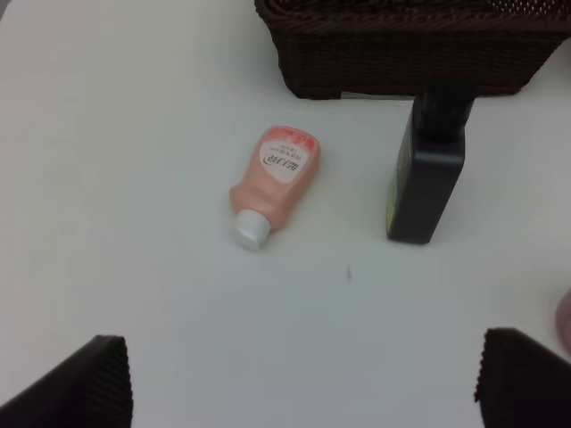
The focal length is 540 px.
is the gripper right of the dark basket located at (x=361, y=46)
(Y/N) N
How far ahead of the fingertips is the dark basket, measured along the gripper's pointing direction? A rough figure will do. 385 mm
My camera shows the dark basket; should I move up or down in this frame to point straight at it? up
